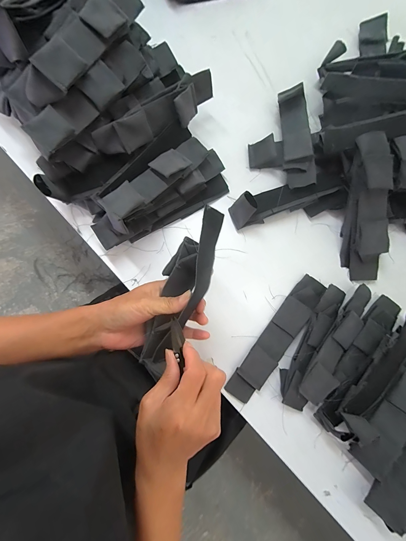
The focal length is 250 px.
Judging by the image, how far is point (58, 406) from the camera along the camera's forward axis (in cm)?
19.2

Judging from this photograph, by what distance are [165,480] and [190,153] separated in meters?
0.427

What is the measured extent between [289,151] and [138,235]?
0.976 ft

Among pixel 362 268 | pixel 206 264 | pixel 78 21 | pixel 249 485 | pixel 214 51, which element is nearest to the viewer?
pixel 206 264

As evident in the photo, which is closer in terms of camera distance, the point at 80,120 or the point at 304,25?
the point at 80,120

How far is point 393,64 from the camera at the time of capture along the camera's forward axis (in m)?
0.427

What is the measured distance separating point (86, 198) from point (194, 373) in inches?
13.47

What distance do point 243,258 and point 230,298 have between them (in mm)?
74

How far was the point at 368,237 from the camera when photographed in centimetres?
40.9

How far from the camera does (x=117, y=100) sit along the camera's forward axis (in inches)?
15.29

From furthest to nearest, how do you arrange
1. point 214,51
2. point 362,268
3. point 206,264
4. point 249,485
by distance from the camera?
point 249,485 > point 214,51 > point 362,268 > point 206,264

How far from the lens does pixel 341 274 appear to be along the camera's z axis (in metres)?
0.436

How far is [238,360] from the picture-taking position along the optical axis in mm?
404

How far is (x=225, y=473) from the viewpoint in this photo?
1.089m

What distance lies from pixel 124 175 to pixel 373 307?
0.454 metres

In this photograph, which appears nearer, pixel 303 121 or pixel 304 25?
pixel 303 121

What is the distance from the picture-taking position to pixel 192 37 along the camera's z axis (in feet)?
1.704

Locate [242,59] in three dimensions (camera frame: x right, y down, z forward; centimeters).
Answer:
(8.2, -43.5, 52.4)

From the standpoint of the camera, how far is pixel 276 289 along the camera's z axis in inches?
17.00

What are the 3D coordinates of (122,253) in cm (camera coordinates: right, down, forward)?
(-14.0, -3.0, 44.3)

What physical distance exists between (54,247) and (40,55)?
1111mm

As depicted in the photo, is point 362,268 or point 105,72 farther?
point 362,268

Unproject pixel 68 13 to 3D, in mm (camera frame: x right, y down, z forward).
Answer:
(-183, -350, 345)
